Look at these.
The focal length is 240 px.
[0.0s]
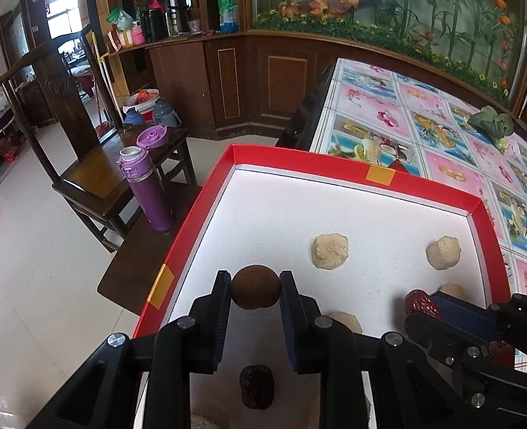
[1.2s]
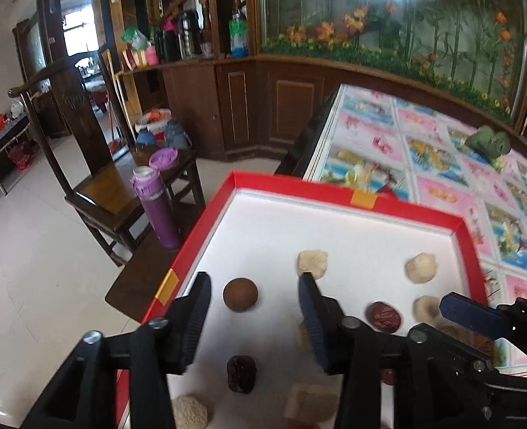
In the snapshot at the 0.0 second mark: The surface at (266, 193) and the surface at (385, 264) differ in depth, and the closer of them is the surface at (385, 264).
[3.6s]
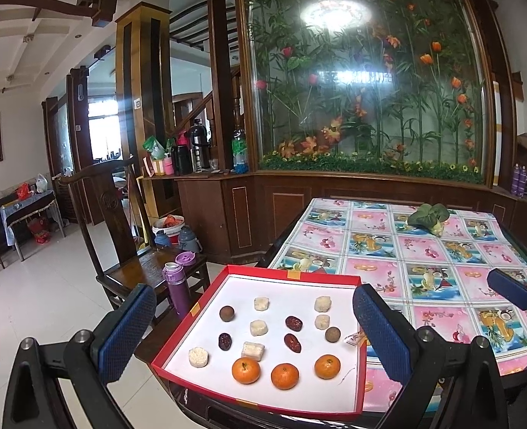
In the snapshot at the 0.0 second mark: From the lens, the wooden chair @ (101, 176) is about sixty-two centimetres away.
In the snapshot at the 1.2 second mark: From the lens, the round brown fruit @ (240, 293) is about fifteen centimetres away.
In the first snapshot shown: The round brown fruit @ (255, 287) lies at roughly eleven centimetres from the camera.
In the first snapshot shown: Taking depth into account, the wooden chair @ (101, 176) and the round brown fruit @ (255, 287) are seventy-five centimetres apart.
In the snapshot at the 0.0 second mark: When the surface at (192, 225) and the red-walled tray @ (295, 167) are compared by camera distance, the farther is the red-walled tray @ (295, 167).
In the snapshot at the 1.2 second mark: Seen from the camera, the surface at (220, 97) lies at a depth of one hundred twenty-nine centimetres.
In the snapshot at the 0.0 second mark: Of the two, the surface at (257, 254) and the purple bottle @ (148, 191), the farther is the purple bottle @ (148, 191).
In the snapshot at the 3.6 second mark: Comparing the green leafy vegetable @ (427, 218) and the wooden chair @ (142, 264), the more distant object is the wooden chair.
